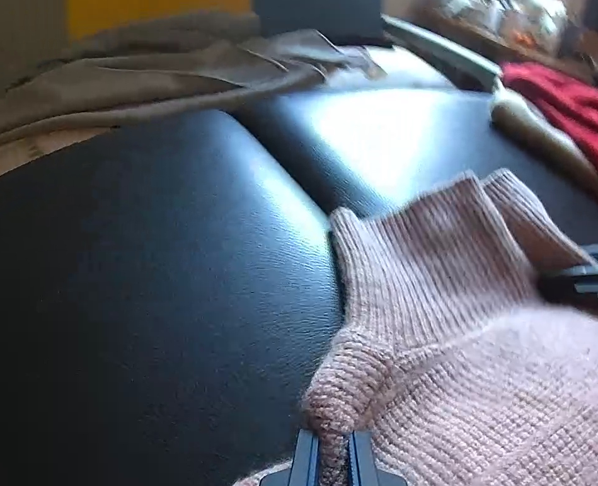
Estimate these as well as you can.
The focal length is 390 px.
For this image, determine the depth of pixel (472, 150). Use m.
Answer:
0.331 metres
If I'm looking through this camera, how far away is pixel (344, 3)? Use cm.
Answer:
85.8 centimetres
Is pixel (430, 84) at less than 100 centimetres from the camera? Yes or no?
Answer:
yes
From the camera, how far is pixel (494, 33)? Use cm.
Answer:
111.8 centimetres
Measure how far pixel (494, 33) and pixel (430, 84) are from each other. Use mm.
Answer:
685 millimetres
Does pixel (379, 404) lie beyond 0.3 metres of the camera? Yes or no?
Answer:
no
